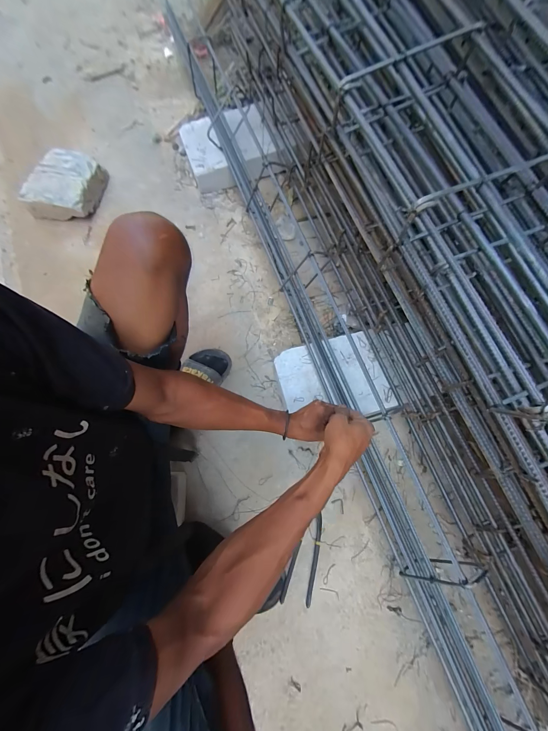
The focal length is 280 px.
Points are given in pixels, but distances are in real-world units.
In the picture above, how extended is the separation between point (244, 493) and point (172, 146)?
1083 millimetres

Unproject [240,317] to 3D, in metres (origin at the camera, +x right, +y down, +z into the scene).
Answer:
(-0.096, -0.136, 0.780)

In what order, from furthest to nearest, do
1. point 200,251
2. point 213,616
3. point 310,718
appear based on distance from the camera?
point 200,251 > point 310,718 > point 213,616

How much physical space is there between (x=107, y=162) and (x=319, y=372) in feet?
3.04

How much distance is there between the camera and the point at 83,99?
36.97 inches

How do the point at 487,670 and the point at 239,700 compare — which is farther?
the point at 487,670

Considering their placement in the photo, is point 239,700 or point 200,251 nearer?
point 239,700

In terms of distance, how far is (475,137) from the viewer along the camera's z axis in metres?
0.51

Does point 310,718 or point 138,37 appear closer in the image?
point 310,718

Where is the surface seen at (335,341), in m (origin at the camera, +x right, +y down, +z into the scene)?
(0.155, -0.059, 0.693)

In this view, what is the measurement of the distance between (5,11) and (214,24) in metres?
0.81

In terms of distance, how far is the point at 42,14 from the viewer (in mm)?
1026

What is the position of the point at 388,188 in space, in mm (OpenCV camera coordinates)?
(225, -348, 543)

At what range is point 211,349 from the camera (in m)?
0.73

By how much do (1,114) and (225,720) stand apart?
62.25 inches

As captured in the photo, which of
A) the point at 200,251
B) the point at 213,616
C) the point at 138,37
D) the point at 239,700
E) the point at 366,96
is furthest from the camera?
the point at 138,37

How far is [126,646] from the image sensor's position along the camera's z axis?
223 mm

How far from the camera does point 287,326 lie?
78.0 cm

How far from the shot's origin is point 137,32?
106.7 centimetres

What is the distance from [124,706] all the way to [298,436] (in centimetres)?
37.7

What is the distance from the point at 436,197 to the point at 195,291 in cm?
64.4

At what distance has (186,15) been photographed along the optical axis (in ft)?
3.54

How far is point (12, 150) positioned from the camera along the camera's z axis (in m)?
0.86
